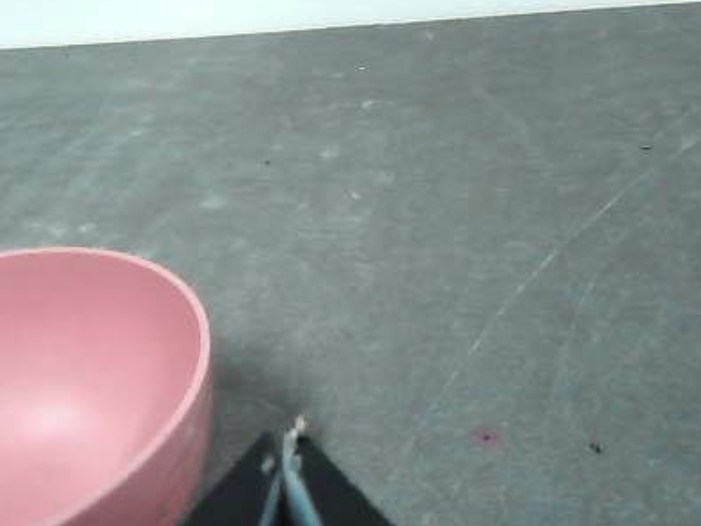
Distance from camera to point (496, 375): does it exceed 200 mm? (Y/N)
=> Y.
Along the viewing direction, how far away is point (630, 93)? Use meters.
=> 0.566 m.
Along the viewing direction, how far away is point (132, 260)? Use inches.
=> 11.1 in.
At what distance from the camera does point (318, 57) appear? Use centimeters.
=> 69.3 cm.
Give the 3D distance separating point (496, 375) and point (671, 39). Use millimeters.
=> 427 mm.
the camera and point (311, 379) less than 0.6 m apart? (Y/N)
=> Y.
